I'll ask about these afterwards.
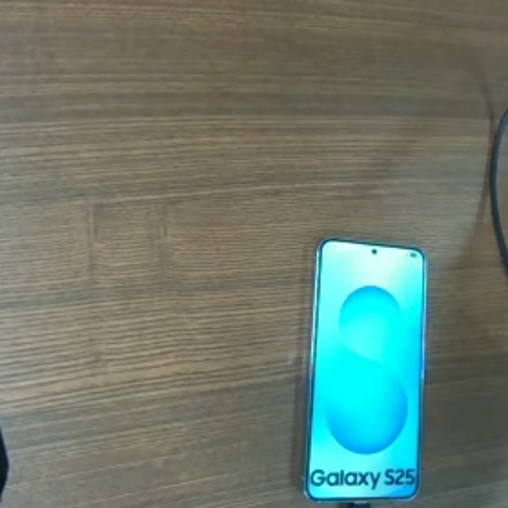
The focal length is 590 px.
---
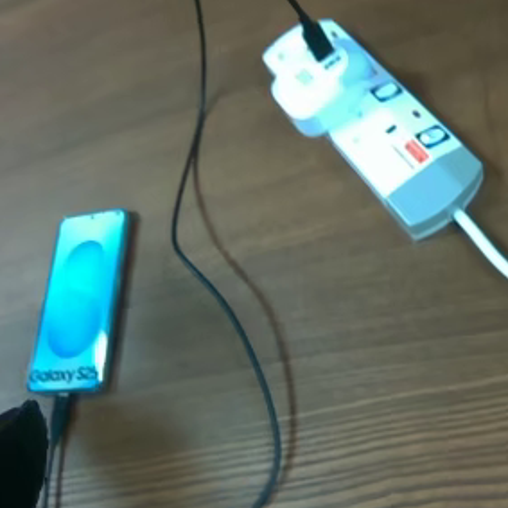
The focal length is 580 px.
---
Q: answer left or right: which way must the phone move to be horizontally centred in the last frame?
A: right
